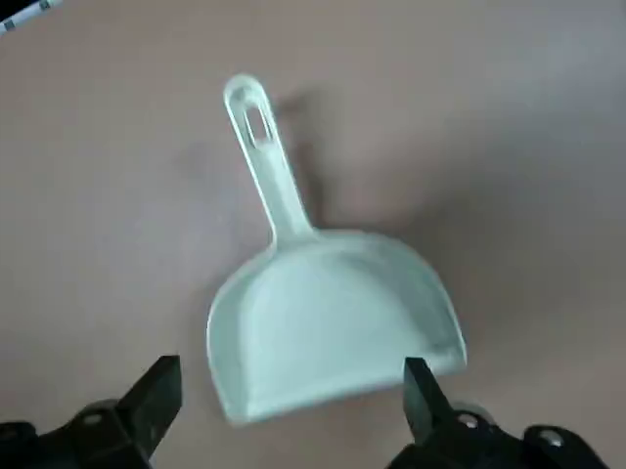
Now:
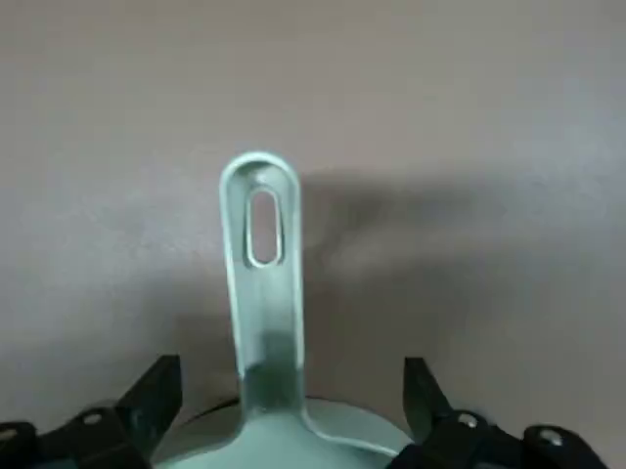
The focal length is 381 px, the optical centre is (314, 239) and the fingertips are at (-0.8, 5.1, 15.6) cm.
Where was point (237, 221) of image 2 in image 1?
[242, 127]
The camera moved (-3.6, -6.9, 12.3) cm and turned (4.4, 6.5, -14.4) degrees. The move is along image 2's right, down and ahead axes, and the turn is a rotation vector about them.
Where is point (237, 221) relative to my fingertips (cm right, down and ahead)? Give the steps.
Match in image 1: (242, 127)
Lens distortion: small
With the camera's turn undone = (242, 127) rotated by (-4.4, -6.5, 14.4) degrees = (226, 136)
Parallax in y = 136 - 221 = -85 px
Pixels from centre = 136 - 239 = -103 px
Depth = (focal length × move down - pixels from centre × move ahead) / parallax = (381 × (-6.9) - (-103) × 12.3) / (-85) = (-2628.9 - (-1266.9)) / (-85) = -1362 / (-85) = 16.0 cm
Right of the camera = (x - centre x) × depth / focal length = (237 - 314) × 16.0 / 381 = -3.2 cm
Down from the camera = (y - centre y) × depth / focal length = (221 - 239) × 16.0 / 381 = -0.8 cm
Offset = (right, down, depth) - fingertips = (-3.2, -0.8, 16.0) - (-0.8, 5.1, 15.6) = (-2.4, -5.9, 0.4) cm
Between the fingers? no
